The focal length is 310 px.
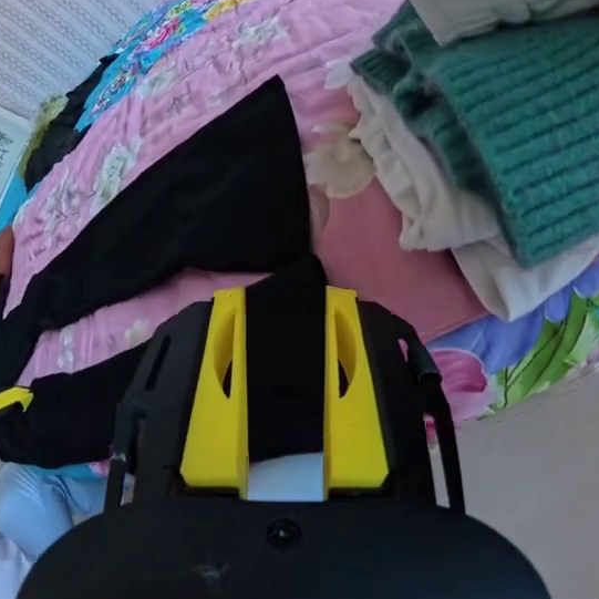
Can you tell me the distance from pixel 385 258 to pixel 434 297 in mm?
42

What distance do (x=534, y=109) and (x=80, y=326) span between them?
1.604 feet

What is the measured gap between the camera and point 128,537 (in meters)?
0.04

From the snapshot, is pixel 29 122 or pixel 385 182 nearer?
pixel 385 182

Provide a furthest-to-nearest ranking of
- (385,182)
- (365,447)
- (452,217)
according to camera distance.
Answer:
(385,182) → (452,217) → (365,447)

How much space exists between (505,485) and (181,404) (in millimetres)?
719

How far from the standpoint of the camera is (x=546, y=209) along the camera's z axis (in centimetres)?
8.5

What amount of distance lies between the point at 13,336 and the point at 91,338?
0.29m

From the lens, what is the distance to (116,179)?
1.451 ft

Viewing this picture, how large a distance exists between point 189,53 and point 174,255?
19.46 inches

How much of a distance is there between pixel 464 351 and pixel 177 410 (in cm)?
17.2

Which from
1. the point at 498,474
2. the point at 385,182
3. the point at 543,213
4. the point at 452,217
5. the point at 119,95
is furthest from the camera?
the point at 119,95

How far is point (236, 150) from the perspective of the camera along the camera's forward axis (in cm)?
29.5

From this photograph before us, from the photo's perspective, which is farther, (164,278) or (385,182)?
(164,278)

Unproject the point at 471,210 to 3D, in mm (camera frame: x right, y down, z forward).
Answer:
(81, -41, 130)

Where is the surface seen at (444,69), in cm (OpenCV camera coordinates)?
(6.1, -9.4, 9.9)

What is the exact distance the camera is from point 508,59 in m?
0.08

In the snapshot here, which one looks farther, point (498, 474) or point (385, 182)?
point (498, 474)

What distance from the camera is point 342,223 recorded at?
0.22 m

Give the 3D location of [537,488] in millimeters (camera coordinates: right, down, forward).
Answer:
(495, 393, 462)

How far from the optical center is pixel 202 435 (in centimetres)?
6.6

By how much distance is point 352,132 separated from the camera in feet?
0.79

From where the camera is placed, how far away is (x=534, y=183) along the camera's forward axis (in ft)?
0.28
